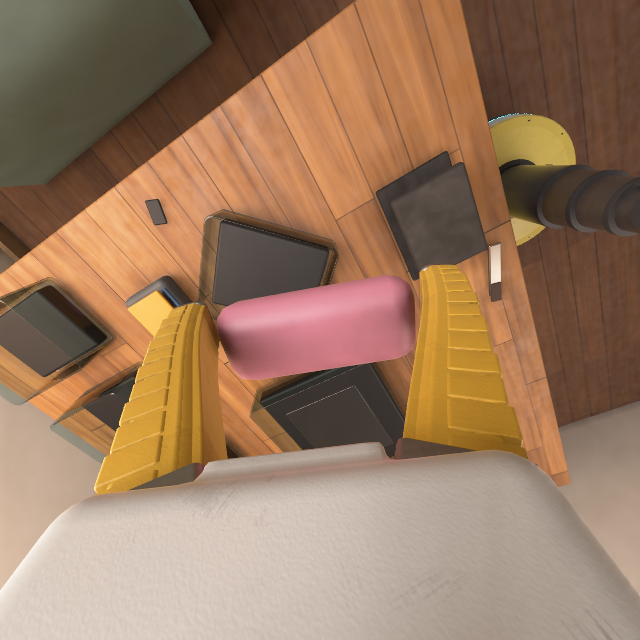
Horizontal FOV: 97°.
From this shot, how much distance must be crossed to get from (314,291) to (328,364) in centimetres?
4.1

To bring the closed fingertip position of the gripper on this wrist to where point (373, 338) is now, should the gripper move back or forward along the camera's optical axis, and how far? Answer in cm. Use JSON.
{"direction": "back", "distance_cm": 2.0}

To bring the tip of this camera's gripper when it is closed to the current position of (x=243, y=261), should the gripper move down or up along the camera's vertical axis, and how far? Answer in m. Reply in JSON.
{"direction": "up", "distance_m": 0.115}

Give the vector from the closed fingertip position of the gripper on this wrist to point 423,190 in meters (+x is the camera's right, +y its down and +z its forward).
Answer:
(0.192, -0.227, 0.347)

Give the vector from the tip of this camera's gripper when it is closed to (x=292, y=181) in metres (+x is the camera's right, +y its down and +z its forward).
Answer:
(-0.052, -0.270, 0.402)

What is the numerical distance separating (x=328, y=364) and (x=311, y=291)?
42 millimetres

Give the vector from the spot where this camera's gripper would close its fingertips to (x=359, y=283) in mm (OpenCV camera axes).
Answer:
(24, -10, -22)

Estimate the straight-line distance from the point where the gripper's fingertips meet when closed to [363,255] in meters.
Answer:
0.51

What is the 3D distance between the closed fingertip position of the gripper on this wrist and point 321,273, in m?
0.46

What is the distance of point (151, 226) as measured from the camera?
2.001 ft

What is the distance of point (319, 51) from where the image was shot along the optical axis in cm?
47.6

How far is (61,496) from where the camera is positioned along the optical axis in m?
1.09

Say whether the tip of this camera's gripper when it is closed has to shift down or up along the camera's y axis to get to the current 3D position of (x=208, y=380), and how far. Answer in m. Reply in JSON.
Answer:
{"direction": "down", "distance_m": 0.033}

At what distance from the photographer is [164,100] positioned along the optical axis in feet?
3.60

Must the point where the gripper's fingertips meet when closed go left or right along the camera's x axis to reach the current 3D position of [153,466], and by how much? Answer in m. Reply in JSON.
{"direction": "left", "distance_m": 0.036}

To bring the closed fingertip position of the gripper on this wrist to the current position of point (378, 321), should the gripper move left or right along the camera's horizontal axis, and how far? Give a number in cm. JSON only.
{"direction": "right", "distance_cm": 3.3}

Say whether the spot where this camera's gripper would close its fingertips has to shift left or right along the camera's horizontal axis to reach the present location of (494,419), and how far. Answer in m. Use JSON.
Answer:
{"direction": "right", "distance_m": 0.042}

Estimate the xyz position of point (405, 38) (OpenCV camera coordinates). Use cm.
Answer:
(14.2, -46.7, 47.0)

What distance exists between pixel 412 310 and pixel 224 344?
0.10 metres

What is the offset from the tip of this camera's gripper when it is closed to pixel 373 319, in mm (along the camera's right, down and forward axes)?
(31, 9, -26)
